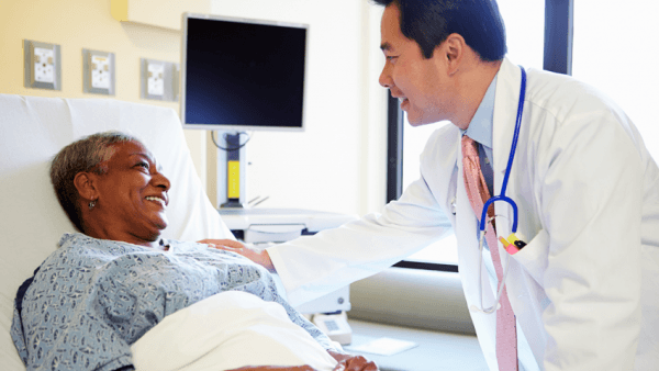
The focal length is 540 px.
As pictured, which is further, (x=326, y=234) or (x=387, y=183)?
(x=387, y=183)

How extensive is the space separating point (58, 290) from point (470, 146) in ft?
3.16

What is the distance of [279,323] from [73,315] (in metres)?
0.39

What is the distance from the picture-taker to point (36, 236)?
1.37 metres

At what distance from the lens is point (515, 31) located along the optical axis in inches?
119

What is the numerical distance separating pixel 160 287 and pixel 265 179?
73.9 inches

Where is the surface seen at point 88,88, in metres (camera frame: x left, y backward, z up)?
(0.98, -2.21, 0.40)

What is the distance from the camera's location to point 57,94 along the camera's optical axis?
83.7 inches

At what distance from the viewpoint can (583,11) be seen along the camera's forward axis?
2.66 meters

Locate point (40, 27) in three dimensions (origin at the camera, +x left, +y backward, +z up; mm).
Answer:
(1098, -2055, 598)

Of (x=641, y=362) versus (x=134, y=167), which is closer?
(x=641, y=362)

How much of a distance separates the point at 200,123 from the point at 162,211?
796mm

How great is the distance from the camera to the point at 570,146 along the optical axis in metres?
1.03

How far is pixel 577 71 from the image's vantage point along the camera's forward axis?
2723 millimetres

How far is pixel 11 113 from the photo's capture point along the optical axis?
1491 mm

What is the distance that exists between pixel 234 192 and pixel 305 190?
0.89 metres

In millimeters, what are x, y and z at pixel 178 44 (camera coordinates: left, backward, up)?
(695, -2492, 650)

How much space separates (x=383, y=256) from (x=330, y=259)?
16cm

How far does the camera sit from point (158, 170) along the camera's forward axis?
4.94ft

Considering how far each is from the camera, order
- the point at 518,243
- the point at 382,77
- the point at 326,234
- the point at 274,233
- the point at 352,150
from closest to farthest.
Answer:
the point at 518,243 → the point at 382,77 → the point at 326,234 → the point at 274,233 → the point at 352,150

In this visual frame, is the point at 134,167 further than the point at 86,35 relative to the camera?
No

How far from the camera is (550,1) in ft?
8.79

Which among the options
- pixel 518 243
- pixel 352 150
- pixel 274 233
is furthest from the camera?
pixel 352 150
